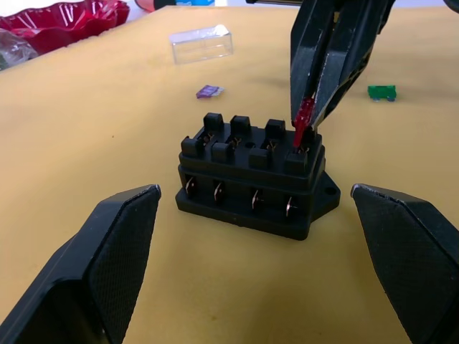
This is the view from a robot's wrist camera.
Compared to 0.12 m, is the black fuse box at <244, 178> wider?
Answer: no
